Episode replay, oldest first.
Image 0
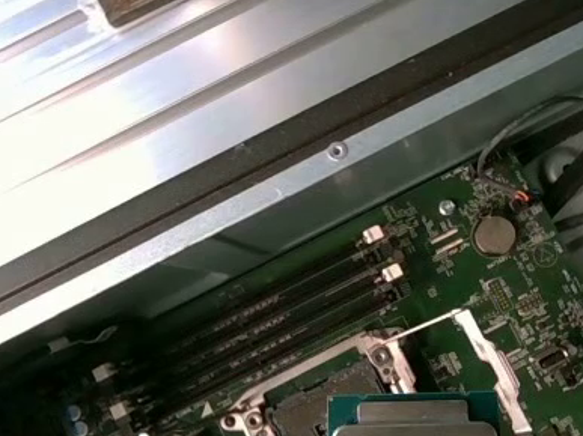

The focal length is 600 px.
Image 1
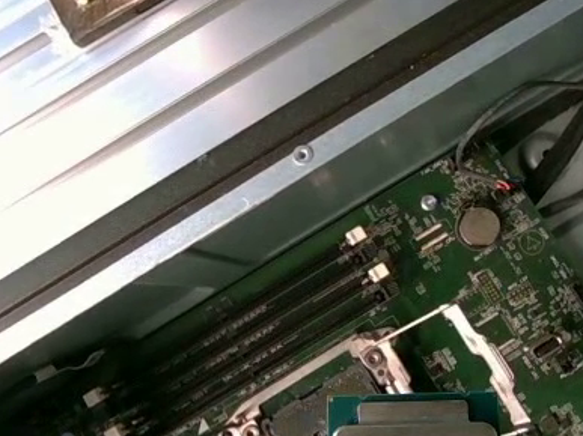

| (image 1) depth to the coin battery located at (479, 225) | 11.6 inches |
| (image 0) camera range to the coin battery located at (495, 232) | 11.7 inches |
